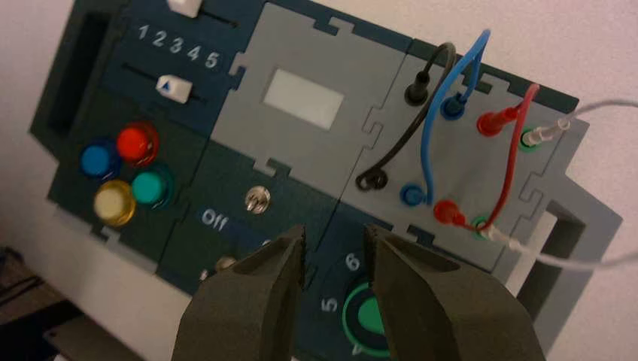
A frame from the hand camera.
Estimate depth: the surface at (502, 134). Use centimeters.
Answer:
~18 centimeters
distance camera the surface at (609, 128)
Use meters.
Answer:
~0.25 meters
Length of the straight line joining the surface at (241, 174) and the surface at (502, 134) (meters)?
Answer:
~0.16 meters
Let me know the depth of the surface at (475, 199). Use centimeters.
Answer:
~19 centimeters
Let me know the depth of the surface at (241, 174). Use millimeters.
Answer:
~216 millimeters
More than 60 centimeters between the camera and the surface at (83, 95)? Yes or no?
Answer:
no
